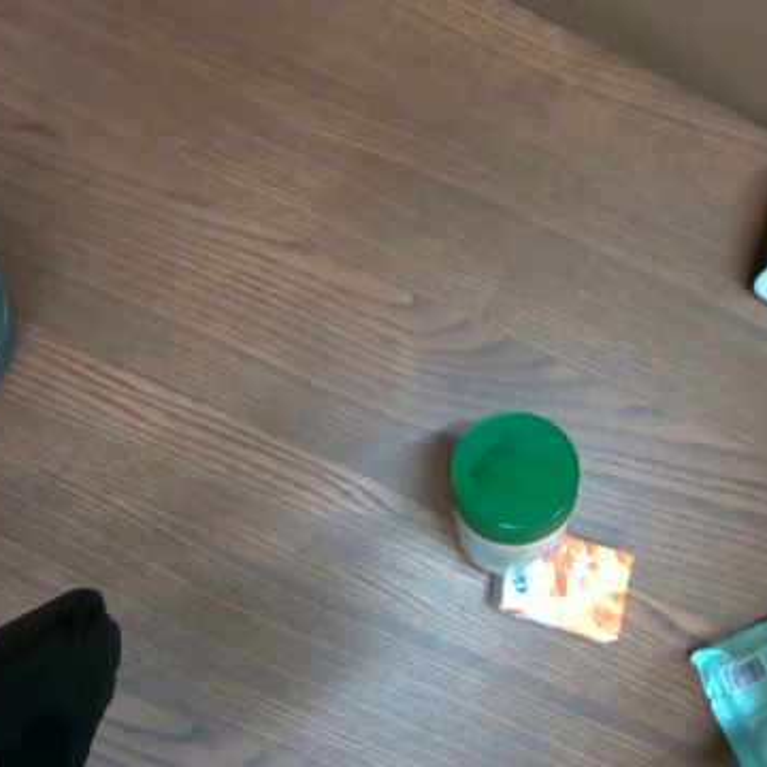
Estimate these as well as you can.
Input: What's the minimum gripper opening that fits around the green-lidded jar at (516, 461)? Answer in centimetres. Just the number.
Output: 6.1
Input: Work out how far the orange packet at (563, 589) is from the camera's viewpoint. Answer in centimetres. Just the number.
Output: 40.5
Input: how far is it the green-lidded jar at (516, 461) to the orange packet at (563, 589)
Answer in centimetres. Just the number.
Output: 10.0
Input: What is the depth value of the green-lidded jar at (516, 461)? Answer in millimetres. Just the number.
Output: 355
